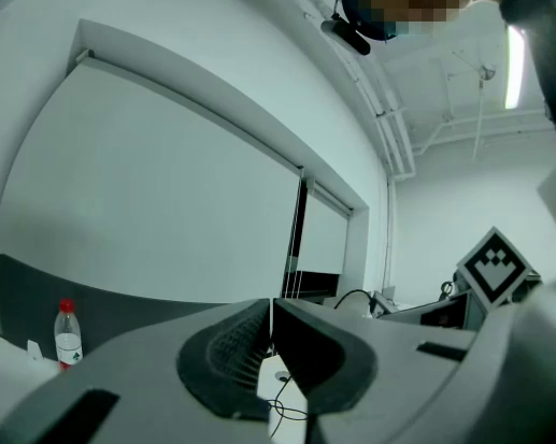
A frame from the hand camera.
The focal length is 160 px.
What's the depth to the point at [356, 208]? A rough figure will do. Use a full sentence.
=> The depth of the point at [356, 208] is 1.5 m.
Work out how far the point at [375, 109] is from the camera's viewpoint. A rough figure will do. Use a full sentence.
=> Looking through the camera, the point at [375, 109] is about 1.3 m away.
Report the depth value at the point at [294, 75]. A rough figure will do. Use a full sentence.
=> The point at [294, 75] sits 0.8 m from the camera.
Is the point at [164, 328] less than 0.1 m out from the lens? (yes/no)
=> yes
